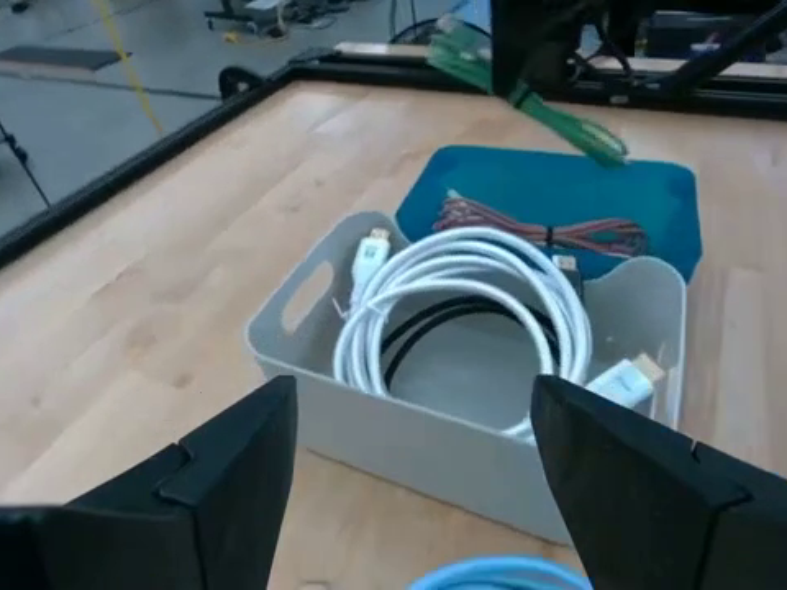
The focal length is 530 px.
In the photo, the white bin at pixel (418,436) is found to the right of the gripper.
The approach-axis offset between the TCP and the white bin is 108 mm.
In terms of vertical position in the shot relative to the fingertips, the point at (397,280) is further up.
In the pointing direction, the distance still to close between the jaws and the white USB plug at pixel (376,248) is 226 mm.
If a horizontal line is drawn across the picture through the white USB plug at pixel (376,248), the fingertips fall below it.
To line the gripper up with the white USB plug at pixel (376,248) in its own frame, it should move 3 mm to the left and 27 mm down.
